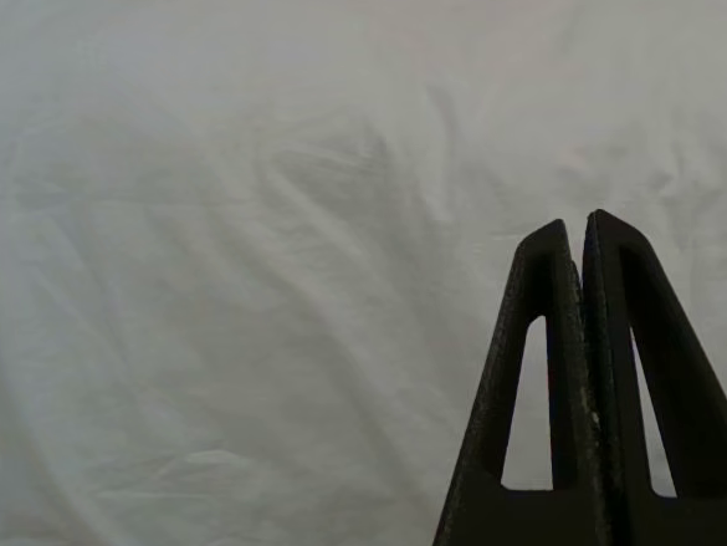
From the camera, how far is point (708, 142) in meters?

0.442 m.

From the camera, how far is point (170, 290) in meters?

0.509 m.

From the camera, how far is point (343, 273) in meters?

0.489 m.

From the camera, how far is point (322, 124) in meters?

0.485 m.

